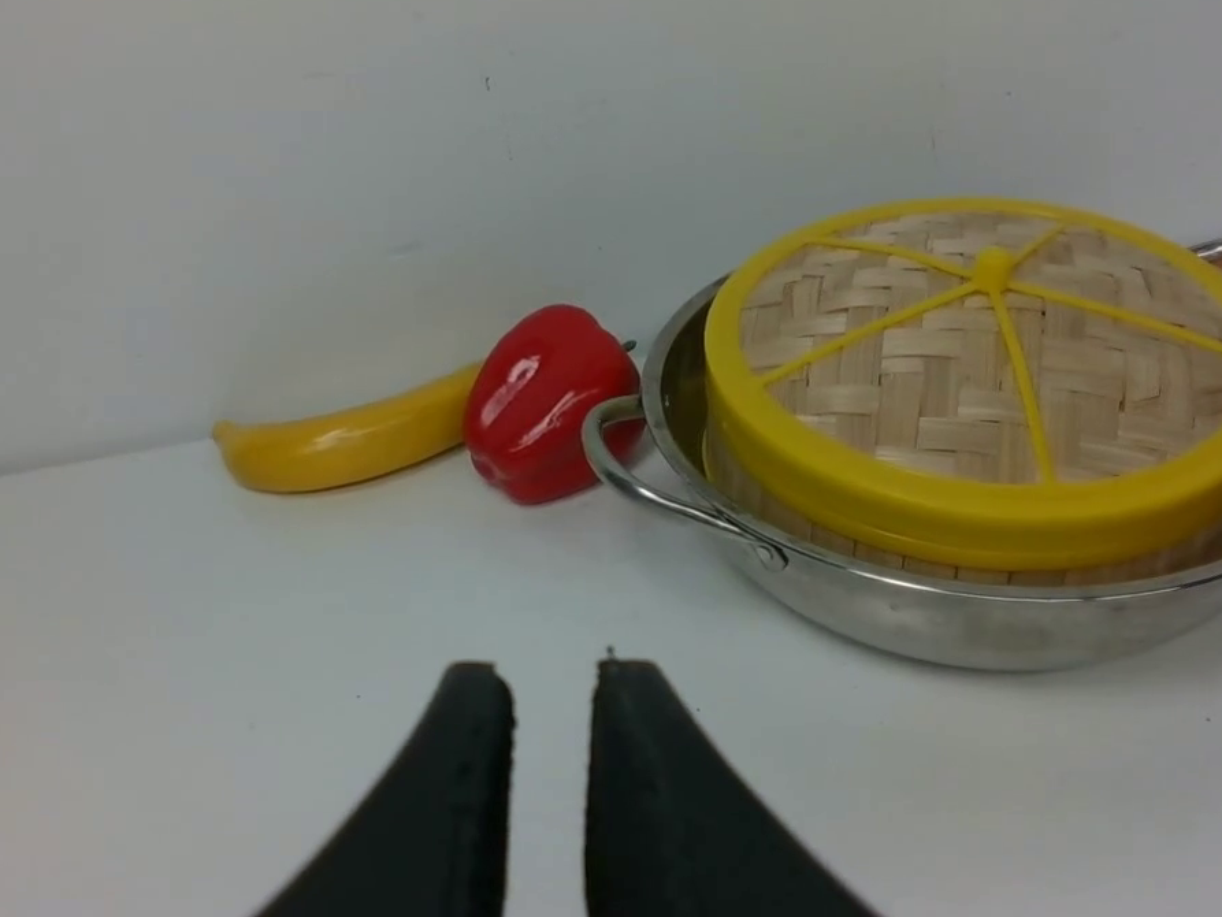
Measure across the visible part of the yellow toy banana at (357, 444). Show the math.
Real size: about 3.6 cm
Endpoints: (349, 409), (365, 480)
Apparent size = sqrt((365 - 349)^2 + (480 - 409)^2) = 73 px
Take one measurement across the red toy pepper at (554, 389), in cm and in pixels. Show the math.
Real size: about 9.3 cm
Endpoints: (505, 493), (590, 316)
Apparent size = sqrt((590 - 505)^2 + (493 - 316)^2) = 196 px
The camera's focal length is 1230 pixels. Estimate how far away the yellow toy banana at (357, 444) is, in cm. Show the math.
Depth = focal length * real size / apparent size = 1230 * 3.6 / 73 = 60.7 cm
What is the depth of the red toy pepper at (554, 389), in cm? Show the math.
Depth = focal length * real size / apparent size = 1230 * 9.3 / 196 = 58.4 cm
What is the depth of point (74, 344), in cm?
62.5
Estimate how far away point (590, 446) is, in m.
0.493
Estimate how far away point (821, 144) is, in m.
0.629
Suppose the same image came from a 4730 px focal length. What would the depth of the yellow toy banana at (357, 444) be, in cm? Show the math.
Depth = focal length * real size / apparent size = 4730 * 3.6 / 73 = 233.3 cm
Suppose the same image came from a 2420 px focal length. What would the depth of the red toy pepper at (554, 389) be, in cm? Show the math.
Depth = focal length * real size / apparent size = 2420 * 9.3 / 196 = 114.8 cm
